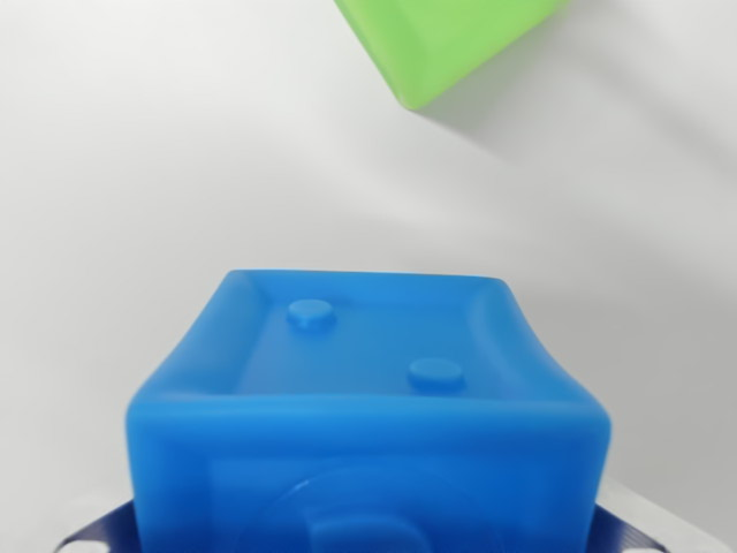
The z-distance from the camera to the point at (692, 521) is 225 mm.
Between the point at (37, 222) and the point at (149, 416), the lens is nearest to the point at (149, 416).
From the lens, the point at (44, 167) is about 185 mm away.
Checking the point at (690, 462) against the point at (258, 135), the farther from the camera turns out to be the point at (690, 462).
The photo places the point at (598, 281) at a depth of 197 mm.
